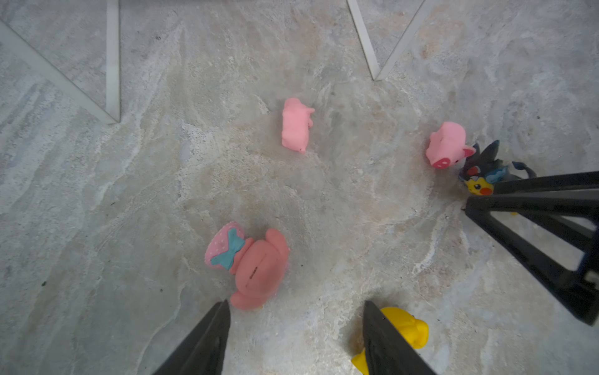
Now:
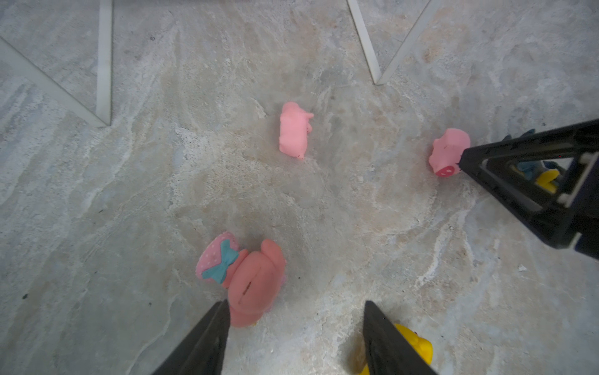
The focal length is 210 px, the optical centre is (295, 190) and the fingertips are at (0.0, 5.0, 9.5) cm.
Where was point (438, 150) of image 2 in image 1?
[435, 143]
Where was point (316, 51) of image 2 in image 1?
[316, 48]
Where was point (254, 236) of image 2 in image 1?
[258, 226]
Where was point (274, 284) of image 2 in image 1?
[278, 271]
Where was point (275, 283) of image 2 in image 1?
[279, 271]
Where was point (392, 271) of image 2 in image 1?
[391, 259]
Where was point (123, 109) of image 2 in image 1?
[132, 107]
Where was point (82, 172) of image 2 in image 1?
[94, 166]
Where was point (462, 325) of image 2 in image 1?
[457, 309]
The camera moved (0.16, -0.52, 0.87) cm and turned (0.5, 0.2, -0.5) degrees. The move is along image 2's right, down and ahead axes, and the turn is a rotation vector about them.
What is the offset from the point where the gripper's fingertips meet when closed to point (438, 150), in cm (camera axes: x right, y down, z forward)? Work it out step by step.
Match in image 1: (435, 143)
Lens distortion: small
With the camera's turn undone = (435, 143) rotated by (-0.5, -0.2, 0.5) degrees = (434, 146)
Disparity in x = 434 - 438 = -4 px, too small to triangulate
Depth by eye ≈ 20.6 cm
Right of the camera ≈ 14.2 cm
Down from the camera ≈ -3.7 cm
From the fingertips = (right, down, depth) - fingertips = (14.2, -3.7, 20.6) - (0.0, 5.0, 9.5) = (14.2, -8.7, 11.1) cm
Is that point where the fingertips would close? no
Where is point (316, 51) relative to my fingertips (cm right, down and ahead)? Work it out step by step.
Match in image 1: (316, 48)
Lens distortion: small
With the camera's turn undone = (316, 48) rotated by (-0.5, -0.2, 0.5) degrees = (316, 51)
Disparity in x = 316 - 316 = 0 px, too small to triangulate
Depth by eye ≈ 24.1 cm
Right of the camera ≈ 2.4 cm
Down from the camera ≈ -15.0 cm
From the fingertips = (right, down, depth) - fingertips = (2.4, -15.0, 24.1) - (0.0, 5.0, 9.5) = (2.4, -20.0, 14.6) cm
Is that point where the fingertips would close? no
